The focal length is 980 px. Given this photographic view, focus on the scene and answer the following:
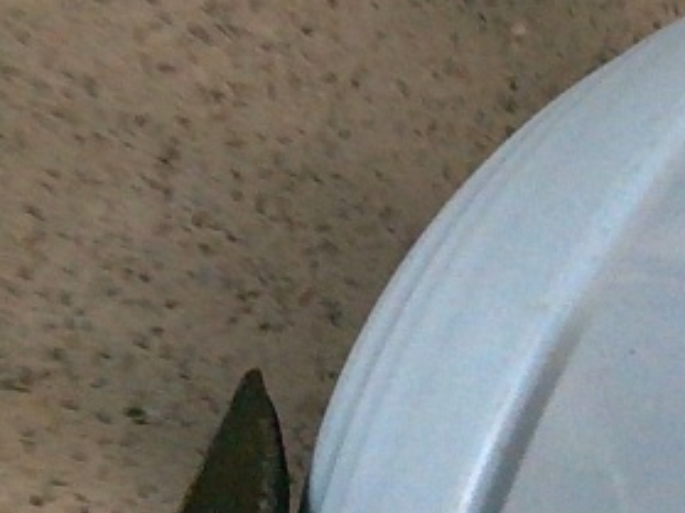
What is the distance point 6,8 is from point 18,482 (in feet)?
0.224

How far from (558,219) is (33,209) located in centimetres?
9.0

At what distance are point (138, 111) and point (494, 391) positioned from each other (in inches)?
3.74

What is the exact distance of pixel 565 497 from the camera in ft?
0.465

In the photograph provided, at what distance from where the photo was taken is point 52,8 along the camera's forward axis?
141 mm

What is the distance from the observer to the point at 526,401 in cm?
6.4

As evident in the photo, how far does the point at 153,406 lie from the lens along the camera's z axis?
0.144 meters

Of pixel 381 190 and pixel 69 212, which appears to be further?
pixel 381 190

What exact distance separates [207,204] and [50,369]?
0.034 m

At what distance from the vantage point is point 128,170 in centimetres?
14.4

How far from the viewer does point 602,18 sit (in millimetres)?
190

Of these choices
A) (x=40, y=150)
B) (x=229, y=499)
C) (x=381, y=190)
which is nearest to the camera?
(x=229, y=499)

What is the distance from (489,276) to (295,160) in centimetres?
8.7

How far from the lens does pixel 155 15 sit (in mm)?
148

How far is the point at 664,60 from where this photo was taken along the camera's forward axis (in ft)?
0.250

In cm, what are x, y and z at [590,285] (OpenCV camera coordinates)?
(1.6, 0.2, 6.6)

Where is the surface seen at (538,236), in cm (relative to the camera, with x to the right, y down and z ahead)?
(1.4, -0.1, 7.1)

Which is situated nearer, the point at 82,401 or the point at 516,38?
the point at 82,401

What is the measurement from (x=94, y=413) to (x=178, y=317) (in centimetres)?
1.9

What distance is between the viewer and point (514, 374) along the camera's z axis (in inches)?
2.56

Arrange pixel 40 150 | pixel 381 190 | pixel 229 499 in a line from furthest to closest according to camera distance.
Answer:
pixel 381 190
pixel 40 150
pixel 229 499

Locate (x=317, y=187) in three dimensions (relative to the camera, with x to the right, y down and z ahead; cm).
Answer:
(-0.4, -1.1, 15.9)
